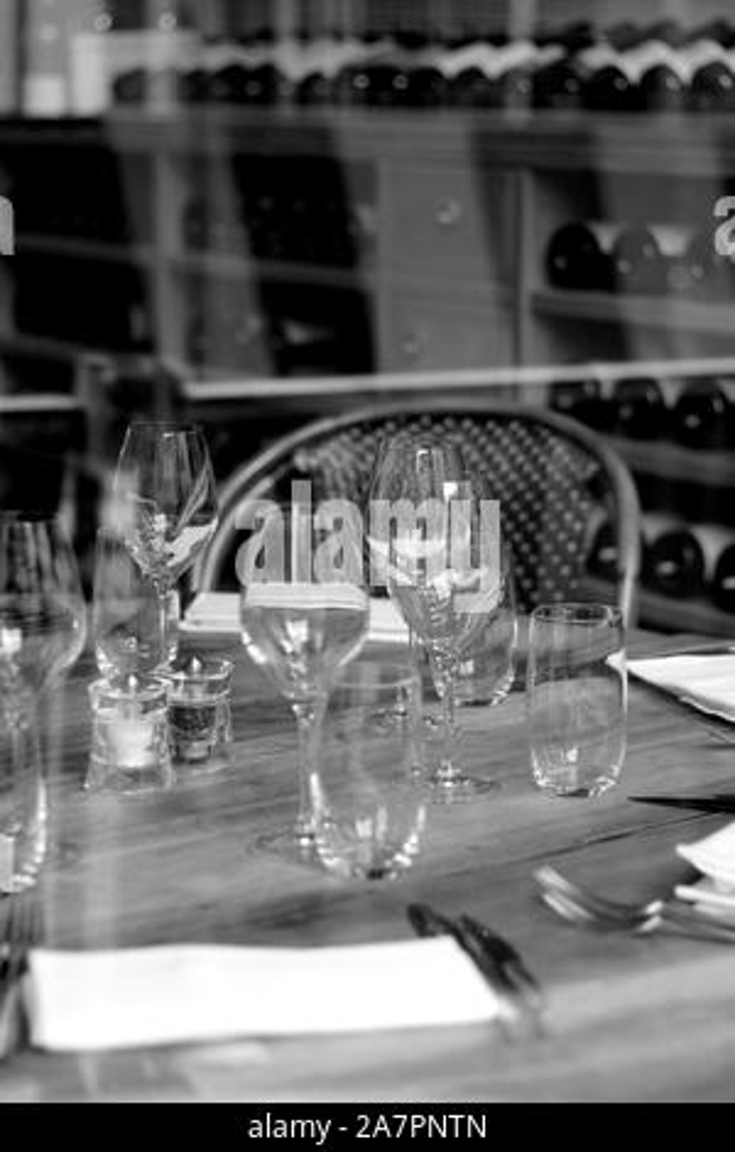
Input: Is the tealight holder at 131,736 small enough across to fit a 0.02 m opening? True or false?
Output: False
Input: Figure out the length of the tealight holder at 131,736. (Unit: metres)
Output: Approx. 0.07 m
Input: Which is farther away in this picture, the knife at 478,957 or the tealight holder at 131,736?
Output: The tealight holder
